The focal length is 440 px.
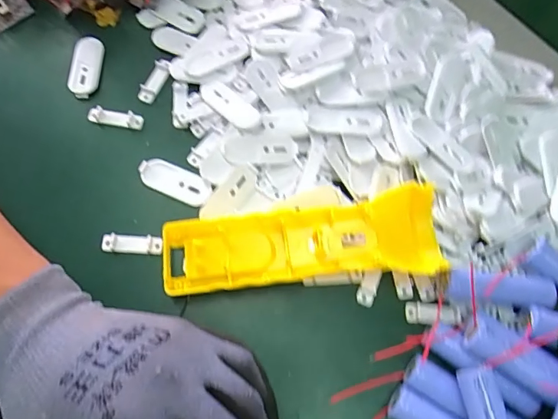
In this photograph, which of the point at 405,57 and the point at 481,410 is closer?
the point at 481,410

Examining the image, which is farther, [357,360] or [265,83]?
[265,83]

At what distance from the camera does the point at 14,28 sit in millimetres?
330

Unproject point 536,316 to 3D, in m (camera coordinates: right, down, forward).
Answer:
(0.142, 0.059, 0.244)

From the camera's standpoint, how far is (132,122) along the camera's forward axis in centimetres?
30.5

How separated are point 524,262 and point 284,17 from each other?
22.4 centimetres

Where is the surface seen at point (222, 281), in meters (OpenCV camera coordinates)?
(-0.033, 0.041, 0.255)

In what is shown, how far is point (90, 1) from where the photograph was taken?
12.78 inches

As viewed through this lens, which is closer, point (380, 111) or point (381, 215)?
point (381, 215)

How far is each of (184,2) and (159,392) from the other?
279 millimetres

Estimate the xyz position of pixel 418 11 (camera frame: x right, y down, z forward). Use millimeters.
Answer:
(99, -139, 311)

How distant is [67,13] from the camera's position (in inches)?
13.00

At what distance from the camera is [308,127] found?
285mm

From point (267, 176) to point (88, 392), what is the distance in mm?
162

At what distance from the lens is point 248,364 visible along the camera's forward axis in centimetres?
21.9

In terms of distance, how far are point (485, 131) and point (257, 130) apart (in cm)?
14.4

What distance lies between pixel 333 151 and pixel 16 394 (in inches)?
8.39

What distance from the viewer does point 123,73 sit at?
31.9 cm

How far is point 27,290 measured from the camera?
219mm

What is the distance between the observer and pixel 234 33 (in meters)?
0.317

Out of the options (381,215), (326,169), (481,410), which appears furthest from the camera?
(326,169)

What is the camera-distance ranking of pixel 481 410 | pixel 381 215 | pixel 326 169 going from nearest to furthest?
pixel 481 410 → pixel 381 215 → pixel 326 169
